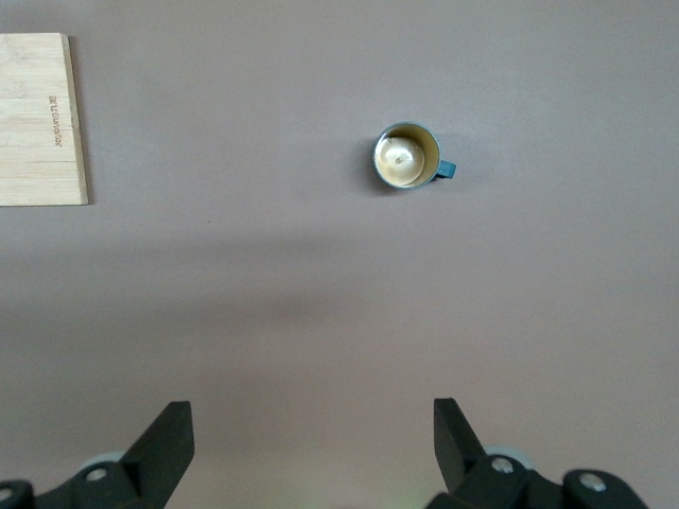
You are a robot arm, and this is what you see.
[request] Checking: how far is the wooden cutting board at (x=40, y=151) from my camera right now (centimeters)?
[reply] 59.3cm
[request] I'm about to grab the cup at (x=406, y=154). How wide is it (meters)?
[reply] 0.093m
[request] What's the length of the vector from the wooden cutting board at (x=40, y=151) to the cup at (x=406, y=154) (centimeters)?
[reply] 53.3cm
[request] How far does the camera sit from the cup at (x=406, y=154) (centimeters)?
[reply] 59.2cm
